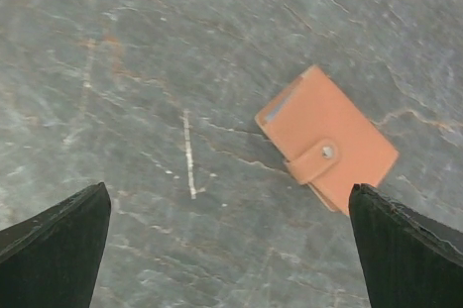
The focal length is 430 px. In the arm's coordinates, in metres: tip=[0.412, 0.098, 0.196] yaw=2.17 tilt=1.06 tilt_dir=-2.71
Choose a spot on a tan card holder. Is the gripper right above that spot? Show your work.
Tan card holder: at (324, 139)
Going straight down, the gripper lands at: (163, 200)
Gap right in the image ≈ 0.122 m
Gap up in the image ≈ 0.049 m
Image right, in the arm's axes = (cos(yaw), sin(yaw)) = (cos(2.17), sin(2.17)) = (-0.564, 0.826)
Image up, in the arm's axes = (-sin(yaw), cos(yaw)) = (-0.826, -0.564)
Move = gap right * image right + gap up * image up = 0.122 * (-0.564, 0.826) + 0.049 * (-0.826, -0.564) = (-0.109, 0.073) m
Target = tip + move = (0.412, 0.098) + (-0.109, 0.073) = (0.303, 0.171) m
Distance to move = sqrt((-0.109)^2 + 0.073^2) = 0.131 m
Lined up (within 0.02 m)? 0.131 >= 0.02, so no
